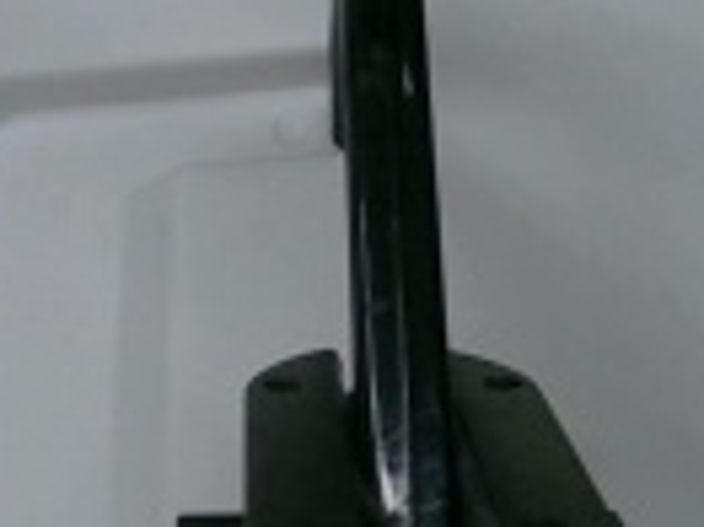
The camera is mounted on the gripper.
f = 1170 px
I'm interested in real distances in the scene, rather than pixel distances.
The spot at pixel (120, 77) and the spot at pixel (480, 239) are 6.5 cm apart.
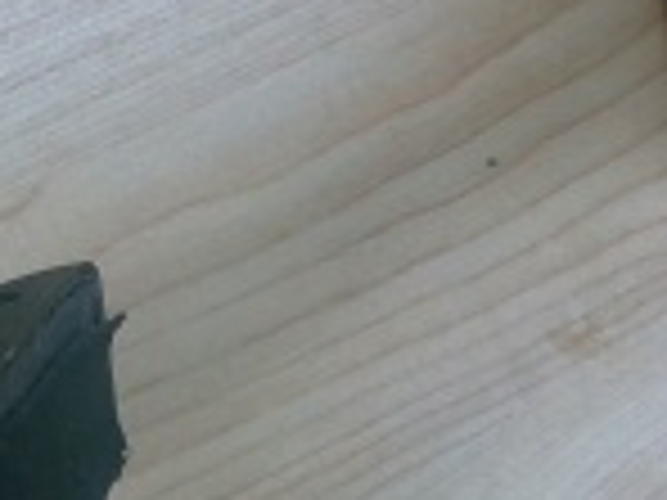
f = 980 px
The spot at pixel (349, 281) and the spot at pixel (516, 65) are 6.1 cm apart.
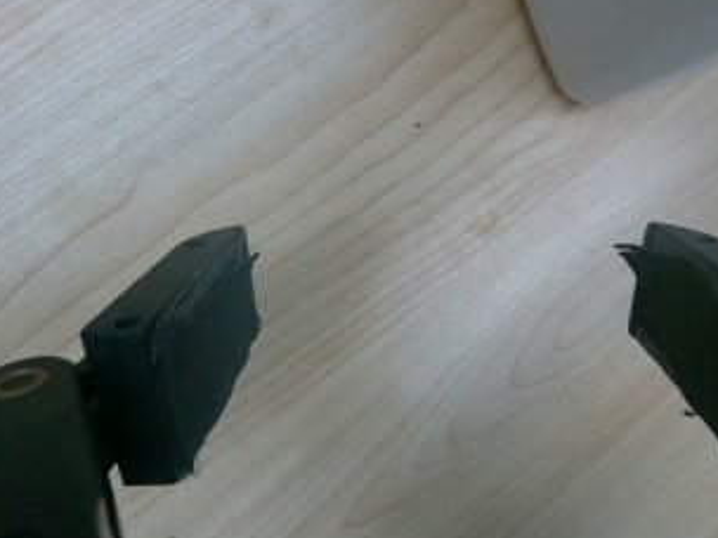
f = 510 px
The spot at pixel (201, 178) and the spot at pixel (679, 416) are 19.9 cm apart.
